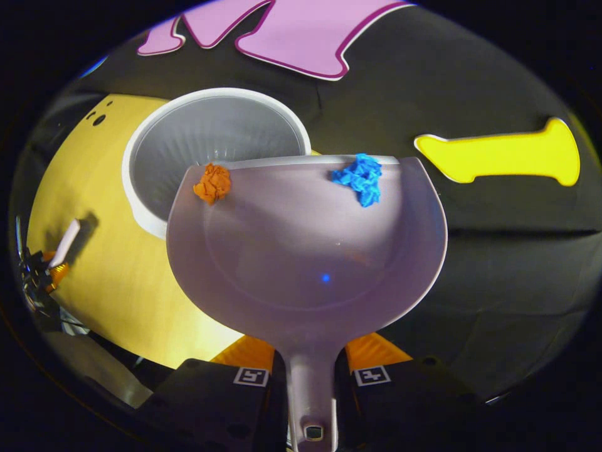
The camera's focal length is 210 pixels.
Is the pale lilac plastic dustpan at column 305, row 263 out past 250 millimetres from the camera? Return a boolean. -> False
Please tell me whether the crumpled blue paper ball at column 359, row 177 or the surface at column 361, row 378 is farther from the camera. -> The crumpled blue paper ball at column 359, row 177
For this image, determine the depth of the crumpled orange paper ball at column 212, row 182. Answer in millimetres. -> Approximately 159 millimetres
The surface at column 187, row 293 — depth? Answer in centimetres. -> Approximately 10.3 centimetres
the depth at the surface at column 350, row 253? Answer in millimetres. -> Approximately 155 millimetres
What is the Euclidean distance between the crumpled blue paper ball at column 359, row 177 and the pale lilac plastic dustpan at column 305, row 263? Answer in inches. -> Approximately 3.5 inches
